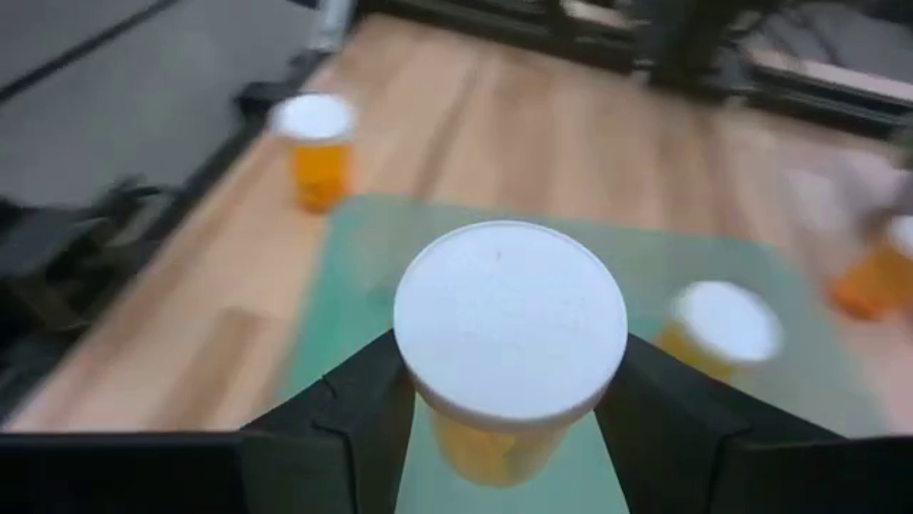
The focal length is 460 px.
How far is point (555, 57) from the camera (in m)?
0.528
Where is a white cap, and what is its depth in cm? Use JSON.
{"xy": [511, 319], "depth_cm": 8.3}
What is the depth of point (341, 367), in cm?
7.9
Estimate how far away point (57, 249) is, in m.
0.209
